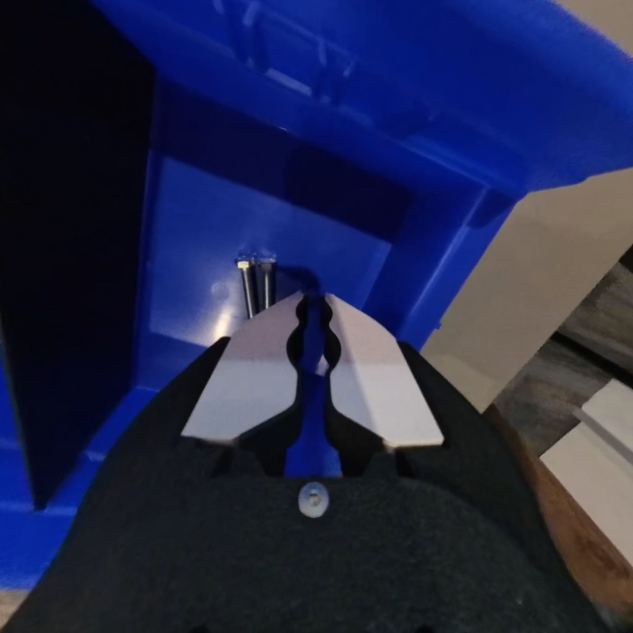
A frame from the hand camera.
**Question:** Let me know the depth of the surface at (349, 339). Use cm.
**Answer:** I'd say 9.5 centimetres.

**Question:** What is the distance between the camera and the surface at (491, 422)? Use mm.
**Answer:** Around 428 millimetres.

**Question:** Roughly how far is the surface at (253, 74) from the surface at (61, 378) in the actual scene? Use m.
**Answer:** Around 0.138 metres, point to point.

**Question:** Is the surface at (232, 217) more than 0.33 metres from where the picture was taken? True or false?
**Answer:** false

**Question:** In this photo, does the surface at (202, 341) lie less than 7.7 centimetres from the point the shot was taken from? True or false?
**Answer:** false

